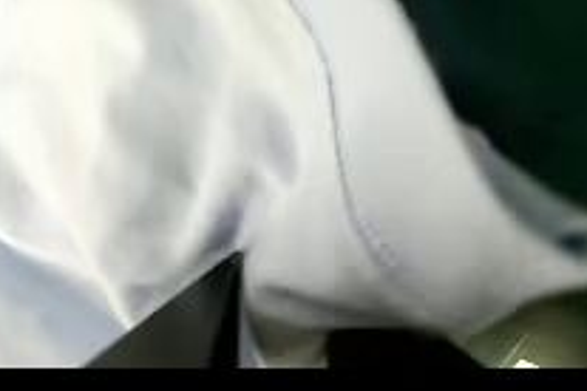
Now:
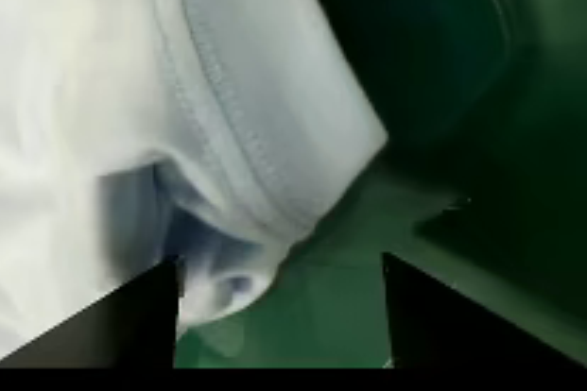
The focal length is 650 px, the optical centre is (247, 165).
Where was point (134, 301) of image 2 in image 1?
on the gripper
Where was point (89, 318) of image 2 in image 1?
on the gripper
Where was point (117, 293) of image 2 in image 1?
on the gripper
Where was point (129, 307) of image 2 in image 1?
on the gripper
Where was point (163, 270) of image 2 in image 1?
on the gripper
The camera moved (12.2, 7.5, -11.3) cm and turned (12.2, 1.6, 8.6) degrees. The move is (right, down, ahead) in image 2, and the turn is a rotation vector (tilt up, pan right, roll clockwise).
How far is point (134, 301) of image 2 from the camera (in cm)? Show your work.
Match in image 1: it moves with the camera, so can't triangulate
Depth by eye ≈ 13.7 cm
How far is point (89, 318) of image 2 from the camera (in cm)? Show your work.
Match in image 1: it moves with the camera, so can't triangulate
Depth by eye ≈ 12.8 cm
